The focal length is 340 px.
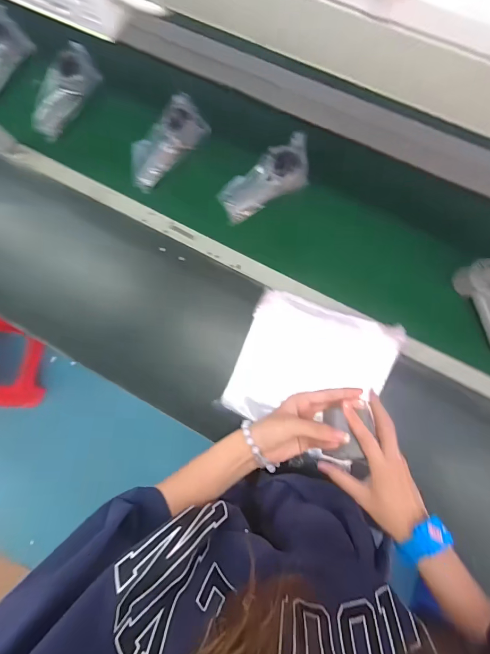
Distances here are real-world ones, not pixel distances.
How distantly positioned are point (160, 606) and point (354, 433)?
0.818ft

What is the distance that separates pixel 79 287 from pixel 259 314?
19.09 inches

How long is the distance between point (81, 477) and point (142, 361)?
0.89 metres

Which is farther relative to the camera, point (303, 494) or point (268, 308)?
point (268, 308)

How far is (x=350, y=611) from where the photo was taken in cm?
31.1

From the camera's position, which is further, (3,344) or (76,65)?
(3,344)

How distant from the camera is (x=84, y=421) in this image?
4.800 feet

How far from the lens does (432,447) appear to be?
0.71m

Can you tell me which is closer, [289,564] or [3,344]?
[289,564]

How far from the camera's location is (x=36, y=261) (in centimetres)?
77.6

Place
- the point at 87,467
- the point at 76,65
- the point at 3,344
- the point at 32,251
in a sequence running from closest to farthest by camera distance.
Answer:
the point at 76,65 → the point at 32,251 → the point at 3,344 → the point at 87,467

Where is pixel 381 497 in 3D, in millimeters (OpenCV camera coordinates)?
(153, 192, 382)

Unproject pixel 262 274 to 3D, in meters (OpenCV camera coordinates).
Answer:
(0.033, -0.102, 0.656)

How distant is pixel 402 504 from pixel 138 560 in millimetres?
279

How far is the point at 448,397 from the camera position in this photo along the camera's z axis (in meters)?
0.67

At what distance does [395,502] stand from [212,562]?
8.17 inches

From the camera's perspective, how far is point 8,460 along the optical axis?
1.35 m

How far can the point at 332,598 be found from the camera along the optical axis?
324 mm

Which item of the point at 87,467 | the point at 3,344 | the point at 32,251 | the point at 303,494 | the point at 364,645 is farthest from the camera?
the point at 87,467

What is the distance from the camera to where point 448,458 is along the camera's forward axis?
68.5cm

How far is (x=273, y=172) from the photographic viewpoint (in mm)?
630

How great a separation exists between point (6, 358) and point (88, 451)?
1.714 ft

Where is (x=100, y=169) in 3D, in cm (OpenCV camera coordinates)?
(-34.5, -37.7, 81.5)
